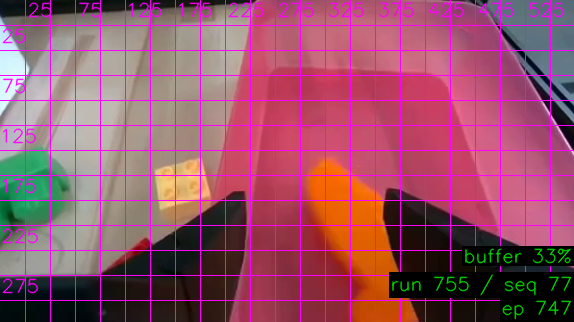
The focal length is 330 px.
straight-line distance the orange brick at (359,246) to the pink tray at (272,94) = 16.1 centimetres
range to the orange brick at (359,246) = 17.4 centimetres
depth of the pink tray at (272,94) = 28.7 centimetres
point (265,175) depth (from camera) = 23.9 centimetres
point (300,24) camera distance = 28.2 centimetres
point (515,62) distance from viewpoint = 21.7 centimetres
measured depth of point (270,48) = 29.2 centimetres
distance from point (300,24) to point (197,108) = 11.4 centimetres
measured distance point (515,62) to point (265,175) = 18.8 centimetres
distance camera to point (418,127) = 26.5 centimetres
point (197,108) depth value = 27.8 centimetres
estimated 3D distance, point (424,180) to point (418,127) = 5.2 centimetres
